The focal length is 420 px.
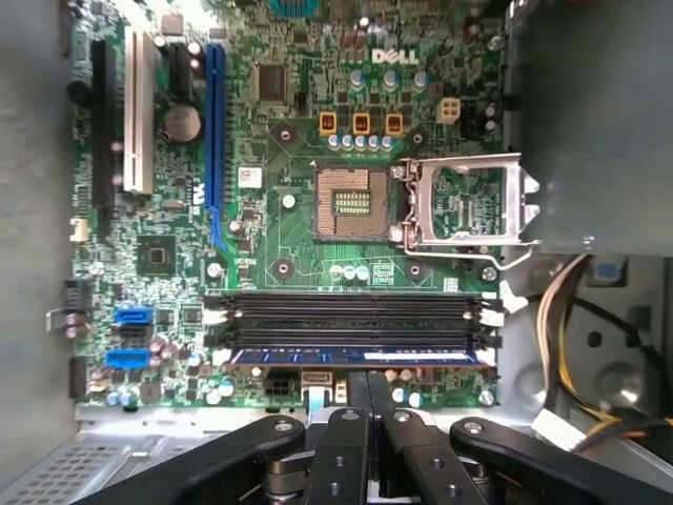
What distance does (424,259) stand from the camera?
0.785 ft

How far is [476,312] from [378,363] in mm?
66

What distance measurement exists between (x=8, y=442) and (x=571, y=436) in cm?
27.7

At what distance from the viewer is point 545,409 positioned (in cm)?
22.2

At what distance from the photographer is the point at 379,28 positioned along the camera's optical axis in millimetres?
235

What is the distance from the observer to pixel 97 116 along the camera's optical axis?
224mm

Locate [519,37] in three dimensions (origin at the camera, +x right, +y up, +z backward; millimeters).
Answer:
(106, 127, -238)

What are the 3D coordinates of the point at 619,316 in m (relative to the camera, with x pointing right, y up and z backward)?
(0.174, -0.036, -0.254)

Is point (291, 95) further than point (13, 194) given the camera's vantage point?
Yes

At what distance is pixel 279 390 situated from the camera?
23.9cm

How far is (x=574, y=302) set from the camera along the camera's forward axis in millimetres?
246

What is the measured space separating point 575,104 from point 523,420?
18.2cm

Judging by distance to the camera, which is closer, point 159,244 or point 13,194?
point 13,194

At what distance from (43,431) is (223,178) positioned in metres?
0.165

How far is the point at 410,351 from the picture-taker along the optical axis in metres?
0.225

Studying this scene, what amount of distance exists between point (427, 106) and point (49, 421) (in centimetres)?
27.1

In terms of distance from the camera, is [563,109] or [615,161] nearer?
[615,161]

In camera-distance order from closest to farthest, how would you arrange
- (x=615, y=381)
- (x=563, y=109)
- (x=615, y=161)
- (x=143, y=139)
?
(x=615, y=161) < (x=563, y=109) < (x=143, y=139) < (x=615, y=381)

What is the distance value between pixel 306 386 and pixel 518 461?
15.2 centimetres

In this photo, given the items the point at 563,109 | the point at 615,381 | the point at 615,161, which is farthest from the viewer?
the point at 615,381

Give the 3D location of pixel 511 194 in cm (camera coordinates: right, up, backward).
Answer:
(9.1, 3.3, -21.6)

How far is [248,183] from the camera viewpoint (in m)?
0.235

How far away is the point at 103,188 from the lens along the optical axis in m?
0.227
